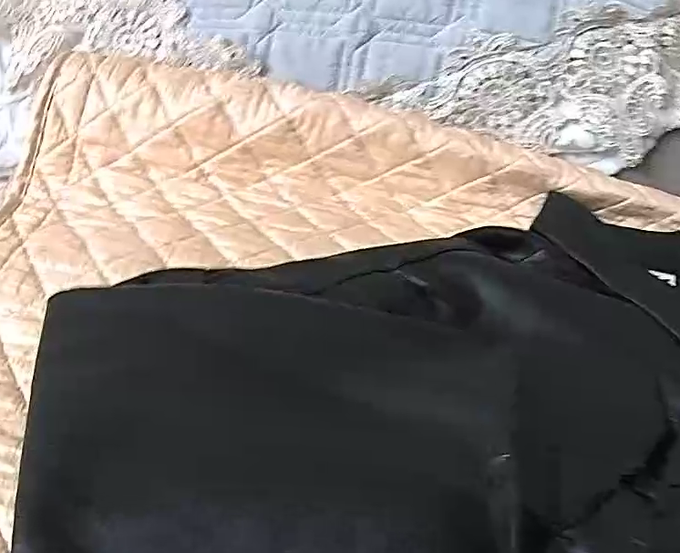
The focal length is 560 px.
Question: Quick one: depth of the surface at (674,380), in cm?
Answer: 23.7 cm, roughly.

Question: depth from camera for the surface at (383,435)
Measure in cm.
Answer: About 17.8 cm from the camera.

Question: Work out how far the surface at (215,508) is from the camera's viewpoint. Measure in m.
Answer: Its depth is about 0.156 m.

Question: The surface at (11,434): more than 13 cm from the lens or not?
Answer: yes

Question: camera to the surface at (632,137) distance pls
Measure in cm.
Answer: 33.0 cm or so.

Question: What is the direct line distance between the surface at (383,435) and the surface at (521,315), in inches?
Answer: I get 4.4 in.

